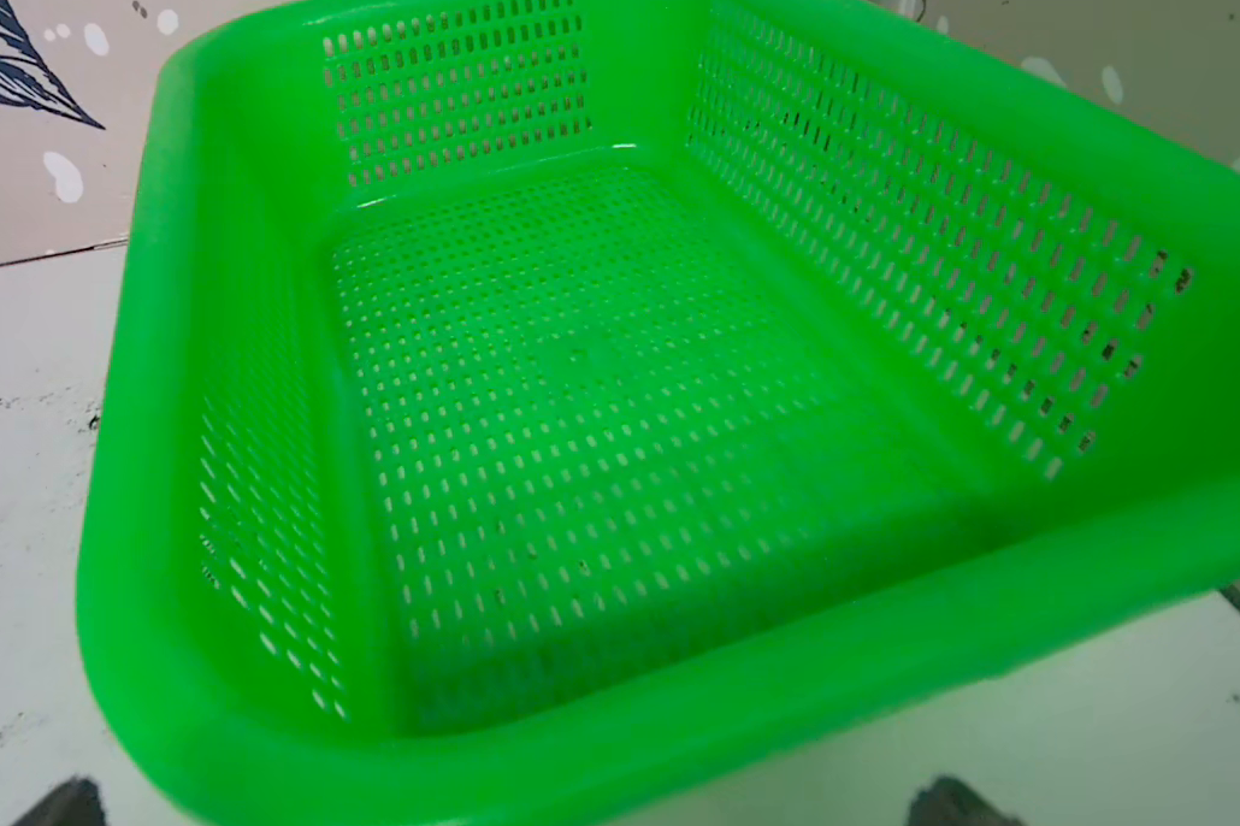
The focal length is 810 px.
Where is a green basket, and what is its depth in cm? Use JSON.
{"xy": [703, 370], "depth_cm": 30.6}
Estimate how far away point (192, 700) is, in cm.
12.6
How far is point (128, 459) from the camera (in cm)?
16.3
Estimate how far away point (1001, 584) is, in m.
0.133
